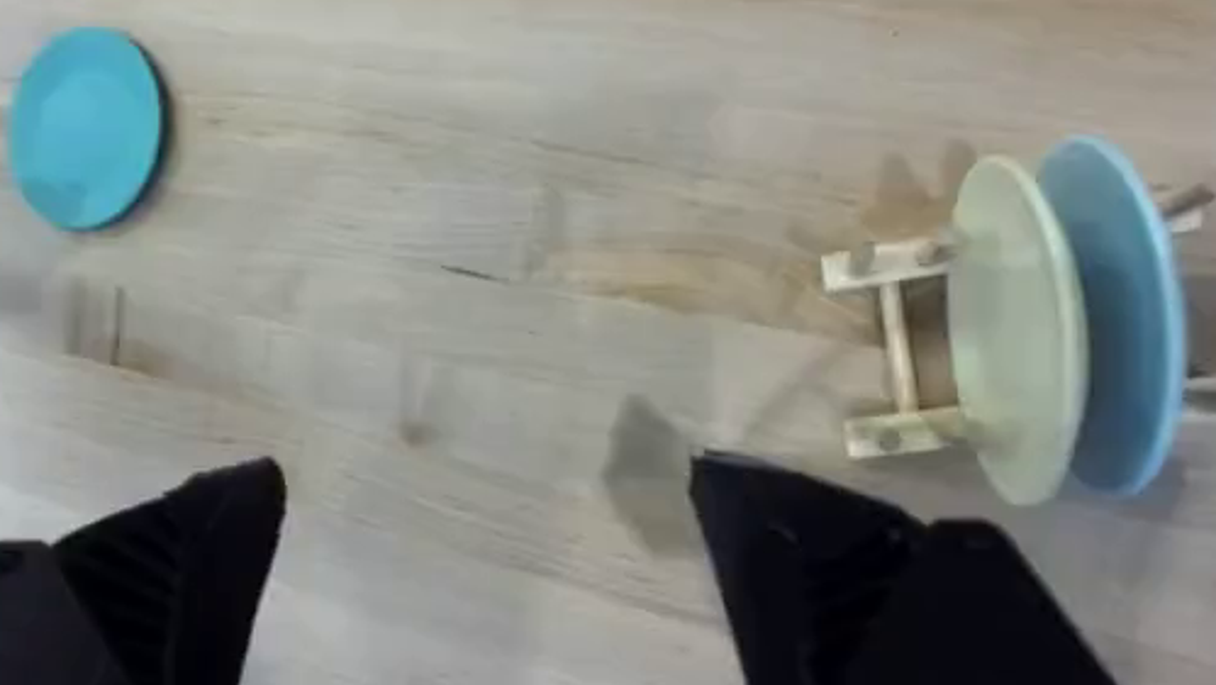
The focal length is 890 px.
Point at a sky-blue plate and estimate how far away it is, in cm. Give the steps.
Position in the image: (1122, 315)
Edges: (1101, 142), (1139, 491)
Size in pixels = sqrt((1139 - 1101)^2 + (491 - 142)^2) = 351 px
True size: about 10.1 cm
Distance = focal length * true size / size in pixels = 890 * 10.1 / 351 = 25.6 cm
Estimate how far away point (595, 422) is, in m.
0.413
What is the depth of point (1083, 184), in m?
0.271
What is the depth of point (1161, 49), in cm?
32.9
